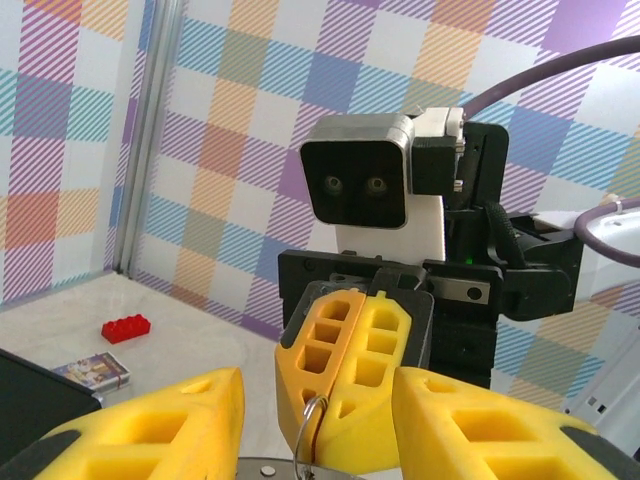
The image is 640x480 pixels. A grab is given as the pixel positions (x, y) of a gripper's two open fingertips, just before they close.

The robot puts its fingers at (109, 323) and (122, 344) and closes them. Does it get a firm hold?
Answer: Yes

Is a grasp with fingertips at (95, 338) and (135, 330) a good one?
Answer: No

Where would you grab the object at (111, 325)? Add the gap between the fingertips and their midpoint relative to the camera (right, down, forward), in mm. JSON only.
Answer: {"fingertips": [[100, 326], [122, 344]], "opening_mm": 56, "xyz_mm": [-310, 144, 596]}

